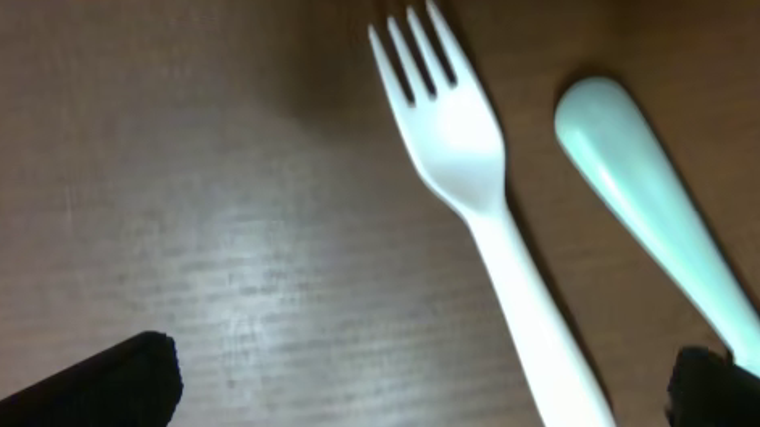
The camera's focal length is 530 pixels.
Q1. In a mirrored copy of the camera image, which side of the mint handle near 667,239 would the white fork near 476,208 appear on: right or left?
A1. Right.

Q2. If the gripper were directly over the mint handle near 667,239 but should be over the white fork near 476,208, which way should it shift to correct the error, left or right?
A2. Left.

